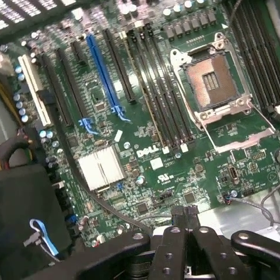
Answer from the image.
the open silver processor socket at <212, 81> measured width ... 7.7 cm
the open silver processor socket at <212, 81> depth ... 27.2 cm
